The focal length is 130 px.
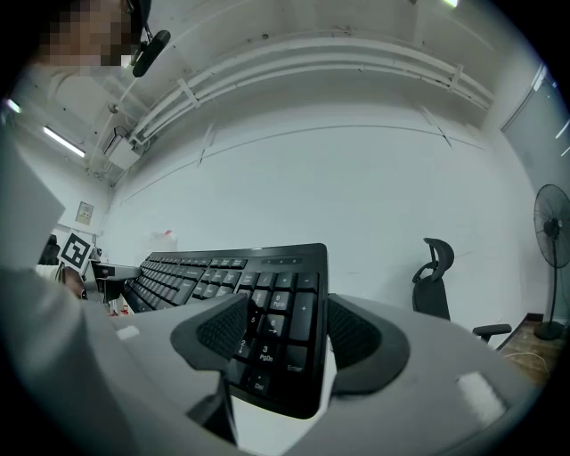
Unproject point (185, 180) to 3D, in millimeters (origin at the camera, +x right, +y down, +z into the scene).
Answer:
(-1032, -484, 1180)

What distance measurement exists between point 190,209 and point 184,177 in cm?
47.3

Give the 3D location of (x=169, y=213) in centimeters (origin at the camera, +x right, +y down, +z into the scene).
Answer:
(-115.4, -13.5, 110.8)

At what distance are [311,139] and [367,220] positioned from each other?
0.75m

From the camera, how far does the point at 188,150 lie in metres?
1.37

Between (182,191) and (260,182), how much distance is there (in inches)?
34.86

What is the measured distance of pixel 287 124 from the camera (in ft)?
3.49

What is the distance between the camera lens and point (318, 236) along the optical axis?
733mm

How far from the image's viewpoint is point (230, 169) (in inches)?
41.07

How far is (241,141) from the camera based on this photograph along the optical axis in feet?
3.70

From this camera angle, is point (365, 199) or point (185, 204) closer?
point (365, 199)

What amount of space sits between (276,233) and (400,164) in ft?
3.27

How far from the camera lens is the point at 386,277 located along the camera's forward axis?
587 millimetres

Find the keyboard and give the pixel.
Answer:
[283, 312]

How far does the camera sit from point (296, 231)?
0.77m

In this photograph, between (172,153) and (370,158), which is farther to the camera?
(172,153)

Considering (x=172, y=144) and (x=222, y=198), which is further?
(x=172, y=144)

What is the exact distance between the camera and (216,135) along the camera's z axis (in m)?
1.30
